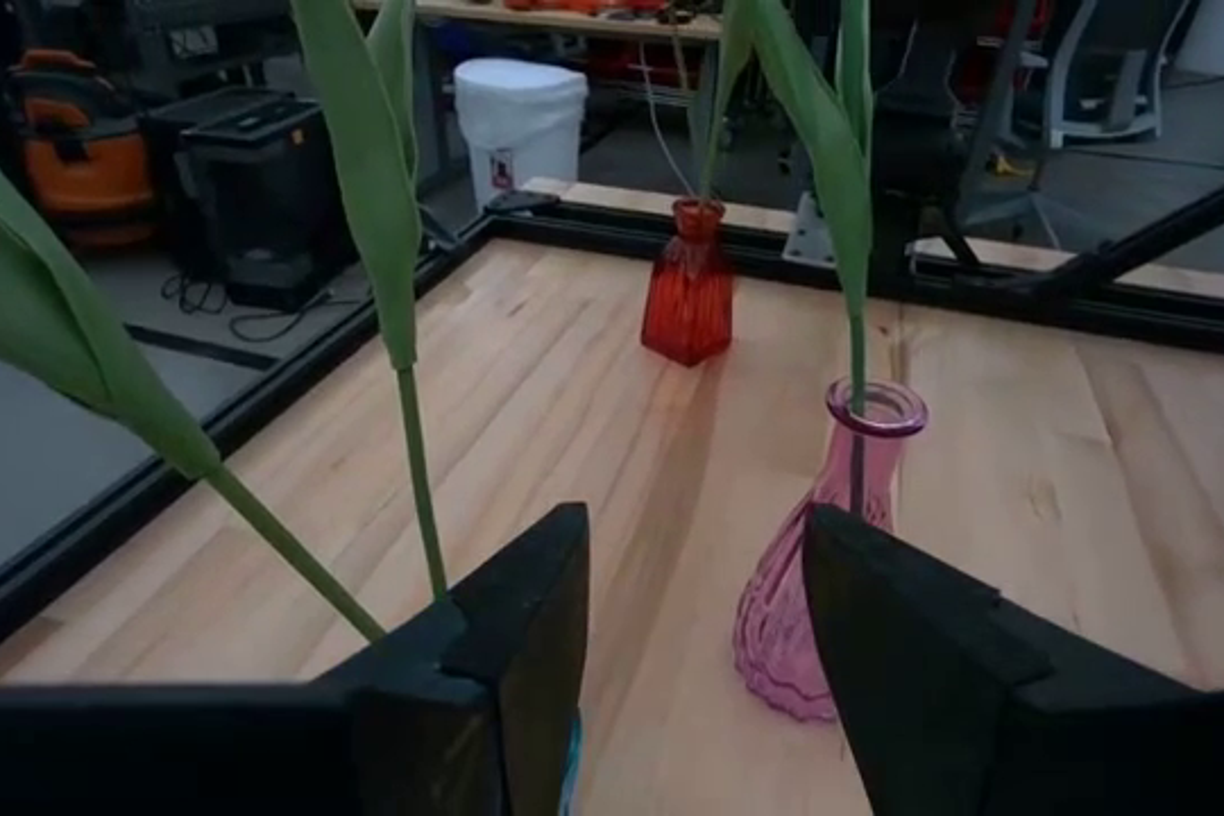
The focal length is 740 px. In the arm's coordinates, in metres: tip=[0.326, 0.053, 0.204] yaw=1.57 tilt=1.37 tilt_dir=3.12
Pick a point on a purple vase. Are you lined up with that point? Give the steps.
Purple vase: pixel (776, 656)
Going straight down, the gripper lands: below the image
Gap right in the image ≈ 0.060 m
Gap up in the image ≈ 0.129 m
Image right, in the arm's axes = (cos(yaw), sin(yaw)) = (cos(1.57), sin(1.57)) = (0.001, 1.000)
Image up, in the arm's axes = (-sin(yaw), cos(yaw)) = (-1.000, 0.001)
Move = gap right × image right + gap up × image up = 0.060 × (0.001, 1.000) + 0.129 × (-1.000, 0.001) = (-0.129, 0.060) m
Target = tip + move = (0.326, 0.053) + (-0.129, 0.060) = (0.197, 0.113) m
Distance to move = √((-0.129)² + 0.060²) = 0.142 m
Lined up (within 0.02 m)? 0.142 ≥ 0.02, so no
